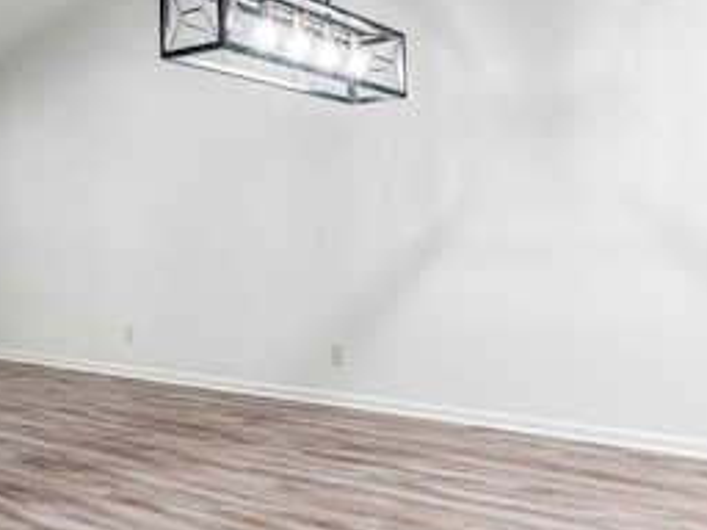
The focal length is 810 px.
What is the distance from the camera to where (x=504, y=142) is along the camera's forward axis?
4.74 m

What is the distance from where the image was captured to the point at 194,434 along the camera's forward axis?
462cm

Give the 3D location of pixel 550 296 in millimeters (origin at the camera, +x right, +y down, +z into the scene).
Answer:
(1094, 178, 4616)

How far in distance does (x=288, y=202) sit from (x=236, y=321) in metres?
0.96

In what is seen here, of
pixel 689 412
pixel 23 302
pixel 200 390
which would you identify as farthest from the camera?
pixel 23 302

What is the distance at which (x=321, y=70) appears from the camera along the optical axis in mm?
3516

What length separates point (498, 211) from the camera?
4753mm

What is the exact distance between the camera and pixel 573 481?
3.81m

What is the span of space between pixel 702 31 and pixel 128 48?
4.18 metres

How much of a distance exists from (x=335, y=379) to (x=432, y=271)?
3.30 ft

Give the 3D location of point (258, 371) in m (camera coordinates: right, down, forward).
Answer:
(-0.68, 0.75, 5.69)

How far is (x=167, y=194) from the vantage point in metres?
6.14

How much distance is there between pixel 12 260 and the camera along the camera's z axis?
23.6 ft

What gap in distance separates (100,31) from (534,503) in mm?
5074

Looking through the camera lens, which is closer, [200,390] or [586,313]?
[586,313]

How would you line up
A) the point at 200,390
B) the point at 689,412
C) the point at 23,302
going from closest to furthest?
the point at 689,412
the point at 200,390
the point at 23,302

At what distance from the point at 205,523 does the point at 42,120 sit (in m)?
4.82

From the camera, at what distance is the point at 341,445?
442 cm

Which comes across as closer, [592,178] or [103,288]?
[592,178]

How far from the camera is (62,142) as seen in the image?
6779 millimetres

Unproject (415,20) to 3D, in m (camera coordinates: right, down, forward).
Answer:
(0.37, -1.50, 5.02)

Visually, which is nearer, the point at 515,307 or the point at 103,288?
the point at 515,307

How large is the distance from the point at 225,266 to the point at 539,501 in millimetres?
3057
